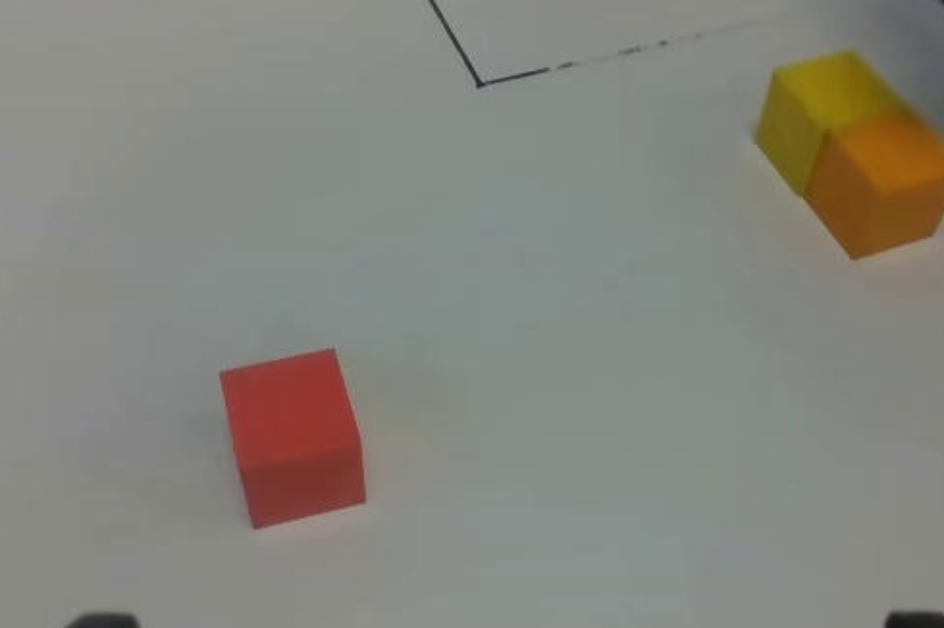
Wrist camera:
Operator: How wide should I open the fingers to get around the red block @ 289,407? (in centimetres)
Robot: 3.9 centimetres
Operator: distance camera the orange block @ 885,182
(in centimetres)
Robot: 45.5 centimetres
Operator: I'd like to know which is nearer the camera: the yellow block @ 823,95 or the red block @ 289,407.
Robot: the red block
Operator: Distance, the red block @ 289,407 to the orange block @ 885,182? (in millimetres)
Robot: 245 millimetres
